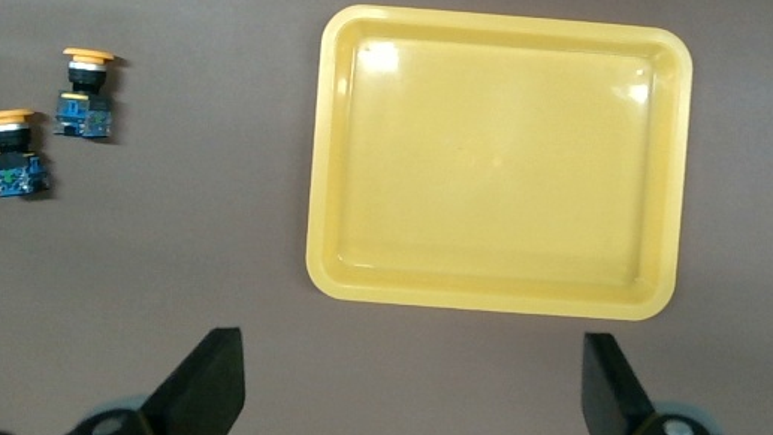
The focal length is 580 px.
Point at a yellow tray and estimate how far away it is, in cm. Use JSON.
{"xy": [501, 154], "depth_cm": 54.5}
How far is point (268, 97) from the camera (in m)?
0.545
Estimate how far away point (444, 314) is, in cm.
54.5
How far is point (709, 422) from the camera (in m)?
0.546
